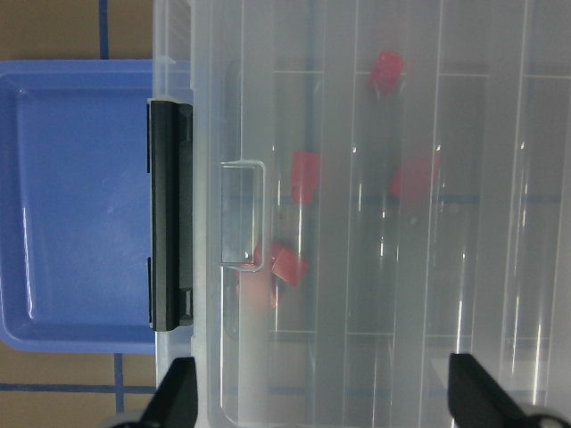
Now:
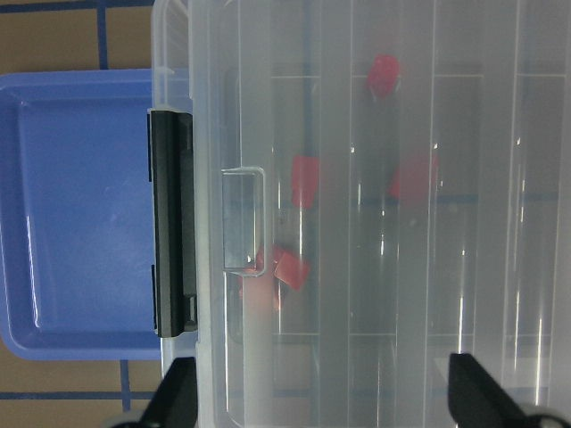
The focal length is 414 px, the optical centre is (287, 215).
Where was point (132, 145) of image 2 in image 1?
[131, 137]
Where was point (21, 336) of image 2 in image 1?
[15, 327]
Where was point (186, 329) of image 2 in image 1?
[181, 323]
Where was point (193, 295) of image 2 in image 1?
[189, 289]
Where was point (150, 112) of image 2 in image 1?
[150, 102]
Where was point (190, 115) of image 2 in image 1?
[190, 106]
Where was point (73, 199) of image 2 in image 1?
[70, 190]
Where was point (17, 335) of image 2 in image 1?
[11, 326]
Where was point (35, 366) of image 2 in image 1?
[28, 357]
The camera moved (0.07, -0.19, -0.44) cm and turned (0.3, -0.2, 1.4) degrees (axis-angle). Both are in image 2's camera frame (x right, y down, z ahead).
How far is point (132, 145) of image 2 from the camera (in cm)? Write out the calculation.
In image 1: (131, 137)
Lens distortion: small
Corrected for the turn = (131, 137) rotated by (-0.3, 0.2, -1.4) degrees = (131, 143)
Parallax in y = 143 - 145 = -2 px, too small to triangulate
Estimated depth: about 47.5 cm
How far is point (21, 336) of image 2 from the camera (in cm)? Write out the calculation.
In image 1: (15, 327)
Lens distortion: small
Corrected for the turn = (15, 327) rotated by (-0.3, 0.2, -1.4) degrees = (20, 336)
Parallax in x = 20 - 21 = -1 px, too small to triangulate
Estimated depth: about 48.1 cm
